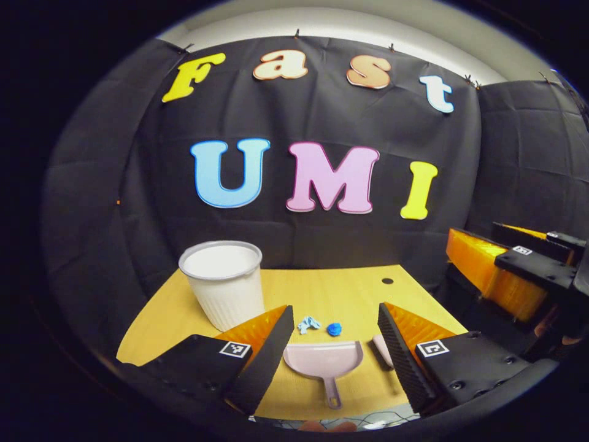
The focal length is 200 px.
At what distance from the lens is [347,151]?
26.39 inches

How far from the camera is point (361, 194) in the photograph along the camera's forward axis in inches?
28.09

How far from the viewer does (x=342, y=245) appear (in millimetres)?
785

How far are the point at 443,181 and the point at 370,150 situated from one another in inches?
15.35

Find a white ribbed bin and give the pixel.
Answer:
(223, 282)

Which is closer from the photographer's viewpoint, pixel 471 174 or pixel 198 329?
pixel 198 329

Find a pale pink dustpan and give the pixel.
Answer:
(324, 362)

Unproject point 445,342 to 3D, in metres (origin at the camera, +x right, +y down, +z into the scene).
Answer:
(0.065, 0.064, 0.053)

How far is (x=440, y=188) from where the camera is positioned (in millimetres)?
691

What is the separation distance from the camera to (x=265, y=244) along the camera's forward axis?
79.9cm

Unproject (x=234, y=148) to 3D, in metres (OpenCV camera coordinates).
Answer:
(-0.239, -0.309, 0.680)

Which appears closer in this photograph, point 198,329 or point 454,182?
point 198,329

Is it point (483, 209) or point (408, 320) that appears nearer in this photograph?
point (408, 320)

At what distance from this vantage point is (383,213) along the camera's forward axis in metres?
0.74

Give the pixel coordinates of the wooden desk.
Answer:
[334, 285]

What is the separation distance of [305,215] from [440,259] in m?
0.75

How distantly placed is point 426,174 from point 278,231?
2.232 ft

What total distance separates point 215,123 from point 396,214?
2.826ft

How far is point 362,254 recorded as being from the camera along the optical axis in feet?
2.61

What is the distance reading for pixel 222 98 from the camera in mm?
616

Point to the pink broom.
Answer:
(381, 348)
